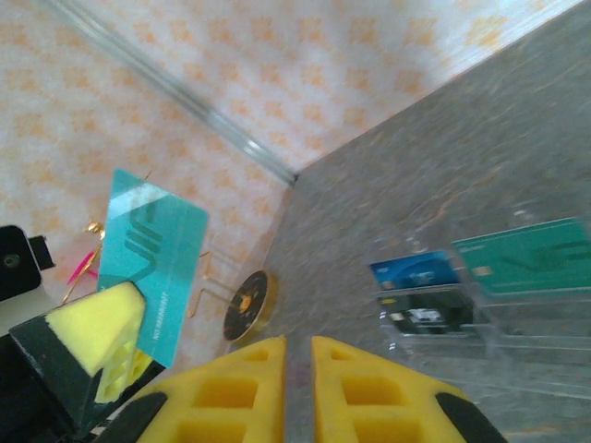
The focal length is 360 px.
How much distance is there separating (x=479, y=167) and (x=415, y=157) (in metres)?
0.133

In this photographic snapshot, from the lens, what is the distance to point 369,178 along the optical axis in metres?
0.643

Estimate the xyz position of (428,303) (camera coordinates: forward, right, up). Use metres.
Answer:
(0.314, 0.112, -0.074)

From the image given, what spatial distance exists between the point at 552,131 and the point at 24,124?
854mm

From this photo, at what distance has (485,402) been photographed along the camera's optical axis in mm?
294

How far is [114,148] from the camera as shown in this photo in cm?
76.4

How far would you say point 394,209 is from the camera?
1.750 feet

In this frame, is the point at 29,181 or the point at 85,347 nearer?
the point at 85,347

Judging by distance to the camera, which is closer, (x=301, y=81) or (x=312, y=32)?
(x=312, y=32)

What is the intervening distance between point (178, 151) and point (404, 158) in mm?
524

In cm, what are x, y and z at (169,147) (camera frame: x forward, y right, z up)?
(83.5, -30.1, 16.5)

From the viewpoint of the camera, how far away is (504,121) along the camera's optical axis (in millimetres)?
453

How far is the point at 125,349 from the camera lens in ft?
0.564

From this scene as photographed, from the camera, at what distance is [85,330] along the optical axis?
0.528 ft

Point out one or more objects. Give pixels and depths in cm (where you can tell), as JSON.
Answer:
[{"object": "clear tray", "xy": [516, 323]}, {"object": "green card", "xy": [526, 258], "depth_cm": 25.0}, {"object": "blue card", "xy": [416, 269], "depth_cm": 32.2}]

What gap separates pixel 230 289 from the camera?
0.838 metres

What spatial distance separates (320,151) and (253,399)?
2.794 ft

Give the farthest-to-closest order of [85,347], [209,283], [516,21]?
[209,283] > [516,21] > [85,347]
